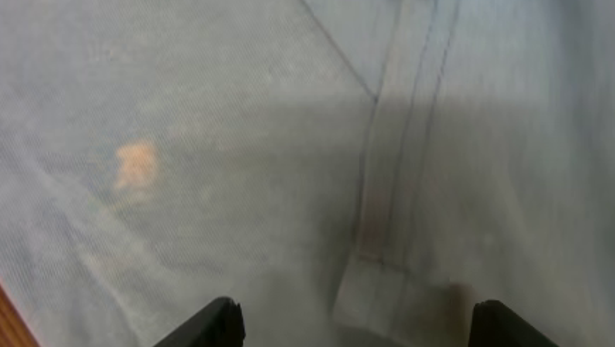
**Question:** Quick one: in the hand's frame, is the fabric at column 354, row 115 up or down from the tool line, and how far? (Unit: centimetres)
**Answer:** Up: 2.8 cm.

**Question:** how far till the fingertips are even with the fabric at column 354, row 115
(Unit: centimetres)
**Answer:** 4.9 cm.

